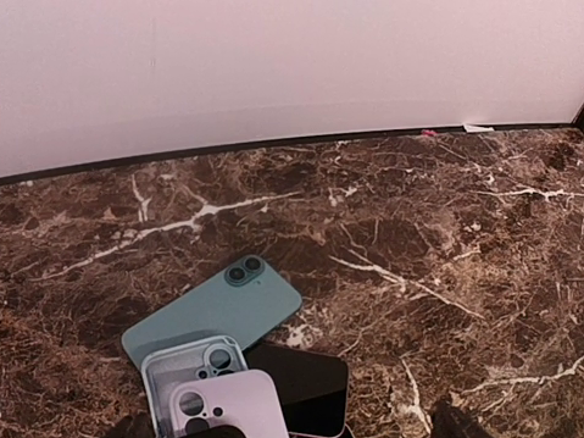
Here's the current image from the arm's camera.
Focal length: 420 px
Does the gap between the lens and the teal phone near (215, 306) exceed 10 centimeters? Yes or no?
Yes
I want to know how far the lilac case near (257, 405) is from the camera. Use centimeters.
26.5 centimeters
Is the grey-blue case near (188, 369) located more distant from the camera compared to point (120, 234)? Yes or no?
No
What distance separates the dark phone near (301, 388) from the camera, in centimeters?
30.1 centimeters
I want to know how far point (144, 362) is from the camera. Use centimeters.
27.5 centimeters
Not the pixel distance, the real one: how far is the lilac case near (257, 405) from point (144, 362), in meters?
0.086 meters
